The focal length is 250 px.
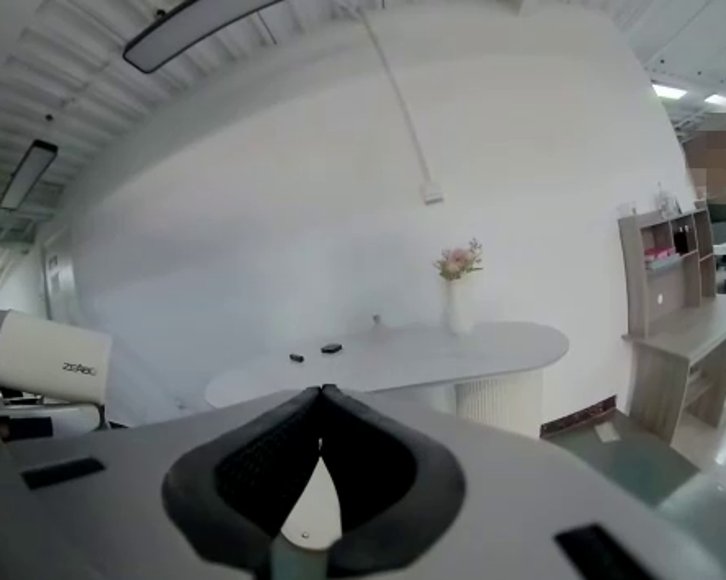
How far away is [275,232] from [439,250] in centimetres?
78.2

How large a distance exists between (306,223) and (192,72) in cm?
137.8

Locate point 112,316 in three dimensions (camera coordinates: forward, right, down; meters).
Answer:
(1.367, -1.951, 0.267)

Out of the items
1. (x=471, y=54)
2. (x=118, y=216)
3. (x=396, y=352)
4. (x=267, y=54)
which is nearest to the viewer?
(x=396, y=352)

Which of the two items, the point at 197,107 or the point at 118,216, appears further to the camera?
the point at 118,216

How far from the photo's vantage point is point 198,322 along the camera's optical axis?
125.3cm

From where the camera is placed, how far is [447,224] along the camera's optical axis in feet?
3.476

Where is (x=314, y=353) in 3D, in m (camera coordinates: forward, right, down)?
(0.974, -0.190, 0.260)

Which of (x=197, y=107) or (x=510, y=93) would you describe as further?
(x=197, y=107)

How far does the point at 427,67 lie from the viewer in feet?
3.203

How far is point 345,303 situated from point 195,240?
0.951 m

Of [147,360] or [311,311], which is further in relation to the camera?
[147,360]

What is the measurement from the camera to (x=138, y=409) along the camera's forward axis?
142.2 centimetres

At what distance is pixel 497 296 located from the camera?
1.060 meters

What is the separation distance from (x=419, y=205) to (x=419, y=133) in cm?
35.5

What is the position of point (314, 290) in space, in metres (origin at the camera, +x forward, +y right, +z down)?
(1.152, -0.227, 0.002)

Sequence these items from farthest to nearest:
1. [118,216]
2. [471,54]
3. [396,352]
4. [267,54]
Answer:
[118,216] > [267,54] > [471,54] > [396,352]

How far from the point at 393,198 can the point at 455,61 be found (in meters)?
0.850

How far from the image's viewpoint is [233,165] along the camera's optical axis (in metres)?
1.141

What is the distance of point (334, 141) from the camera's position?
1.073 metres

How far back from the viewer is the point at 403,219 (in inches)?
42.49

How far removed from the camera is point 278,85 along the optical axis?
3.492 feet

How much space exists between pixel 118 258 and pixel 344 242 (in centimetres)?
174.0
